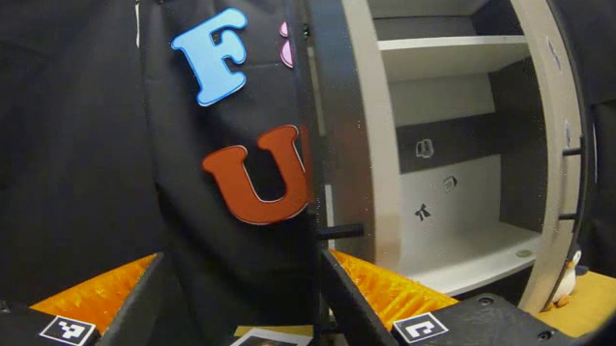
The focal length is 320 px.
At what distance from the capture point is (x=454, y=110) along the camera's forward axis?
65.9 centimetres

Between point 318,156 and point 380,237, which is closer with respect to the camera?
point 380,237

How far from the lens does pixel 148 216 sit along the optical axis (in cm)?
84.5

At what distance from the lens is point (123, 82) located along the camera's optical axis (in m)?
0.74

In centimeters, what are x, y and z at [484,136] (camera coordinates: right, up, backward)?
(43.6, 7.7, -67.4)

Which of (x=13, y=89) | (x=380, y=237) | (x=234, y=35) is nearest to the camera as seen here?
(x=380, y=237)

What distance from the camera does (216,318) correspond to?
1071 mm

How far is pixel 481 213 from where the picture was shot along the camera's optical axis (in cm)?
70.0

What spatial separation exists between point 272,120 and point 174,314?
0.82 metres

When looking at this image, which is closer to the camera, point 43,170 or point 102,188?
point 43,170

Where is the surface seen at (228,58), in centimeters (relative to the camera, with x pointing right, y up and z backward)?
(-24.7, 41.3, -91.2)

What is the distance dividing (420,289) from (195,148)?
94.5cm

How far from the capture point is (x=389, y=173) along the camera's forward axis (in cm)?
15.7

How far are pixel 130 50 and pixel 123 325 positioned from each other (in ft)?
3.12

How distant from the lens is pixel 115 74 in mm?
706

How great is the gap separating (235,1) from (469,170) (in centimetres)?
91.9

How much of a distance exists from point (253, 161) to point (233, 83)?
29.1cm

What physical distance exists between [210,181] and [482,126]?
831 mm

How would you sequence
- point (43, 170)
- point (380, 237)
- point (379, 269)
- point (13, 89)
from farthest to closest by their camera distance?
point (43, 170), point (13, 89), point (380, 237), point (379, 269)

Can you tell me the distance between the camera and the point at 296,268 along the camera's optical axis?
1074 millimetres

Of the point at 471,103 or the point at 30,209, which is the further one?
the point at 471,103

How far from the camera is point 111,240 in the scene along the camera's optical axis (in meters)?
0.68

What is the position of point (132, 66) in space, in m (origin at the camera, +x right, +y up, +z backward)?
(-0.524, 0.355, -0.783)
